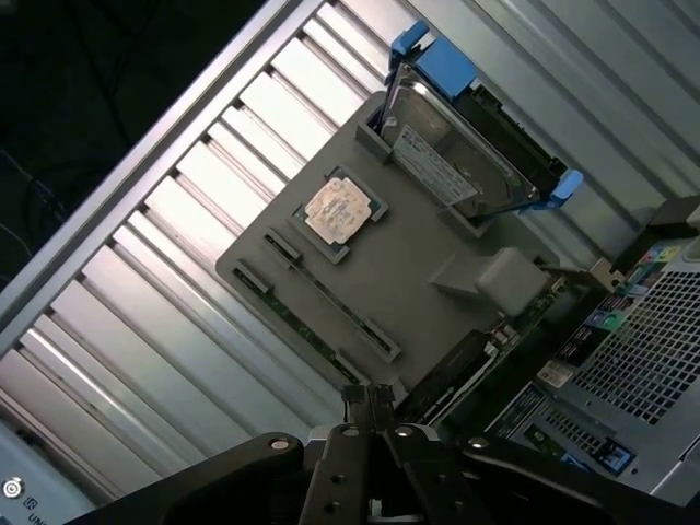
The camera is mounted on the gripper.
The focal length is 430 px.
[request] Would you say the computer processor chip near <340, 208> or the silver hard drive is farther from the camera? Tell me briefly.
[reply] It's the computer processor chip.
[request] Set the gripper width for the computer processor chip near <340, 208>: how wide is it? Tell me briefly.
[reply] 0.049 m, roughly.
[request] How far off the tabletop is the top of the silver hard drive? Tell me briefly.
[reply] Its top is 0.152 m up.
